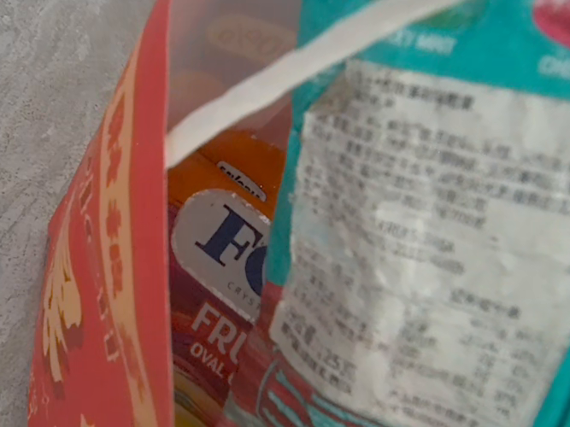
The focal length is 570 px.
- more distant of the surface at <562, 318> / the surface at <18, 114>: The surface at <18, 114>.
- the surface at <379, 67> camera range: 3.2 inches.
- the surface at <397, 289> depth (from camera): 3.7 inches.
